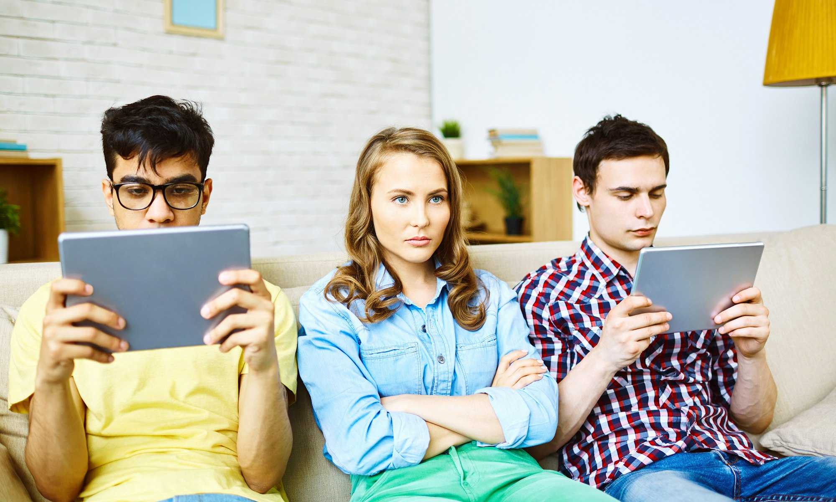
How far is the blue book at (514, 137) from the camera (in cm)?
366.8
